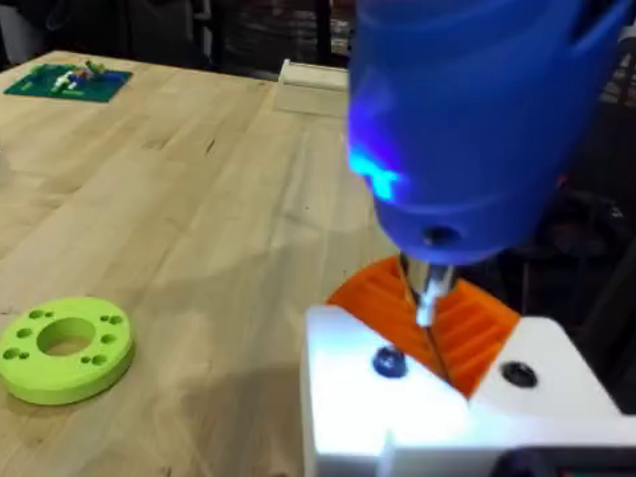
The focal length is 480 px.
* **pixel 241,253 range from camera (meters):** 0.451
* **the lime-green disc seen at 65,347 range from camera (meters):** 0.333
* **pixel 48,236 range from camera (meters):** 0.430
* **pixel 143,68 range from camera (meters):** 0.837
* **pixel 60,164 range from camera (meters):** 0.536
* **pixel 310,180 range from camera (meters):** 0.579
